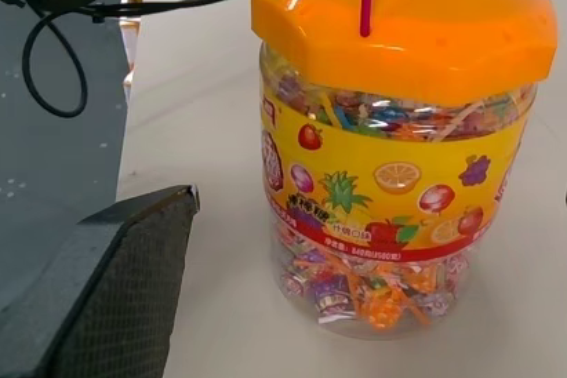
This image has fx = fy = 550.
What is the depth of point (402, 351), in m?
0.329
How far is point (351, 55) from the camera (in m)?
0.214
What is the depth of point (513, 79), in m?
0.226
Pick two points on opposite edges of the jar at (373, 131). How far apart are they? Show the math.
Actual span: about 13.0 cm
Edge pixels: (262, 139), (525, 121)
Span in the image = sqrt((525 - 262)^2 + (139 - 121)^2) = 264 px
